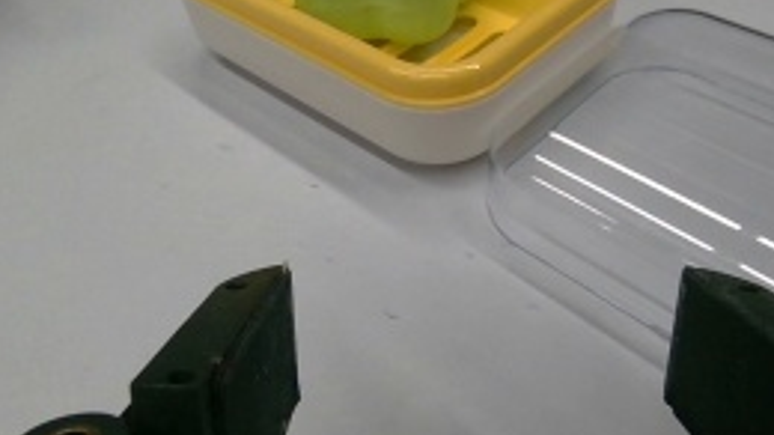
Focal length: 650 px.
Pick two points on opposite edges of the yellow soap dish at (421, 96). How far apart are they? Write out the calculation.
True size ~ 13.0 cm
Edges: (209, 47), (605, 47)
Apparent size = 605 - 209 = 396 px
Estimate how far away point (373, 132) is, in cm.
18.4
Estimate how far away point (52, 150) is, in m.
0.211
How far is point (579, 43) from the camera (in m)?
0.189
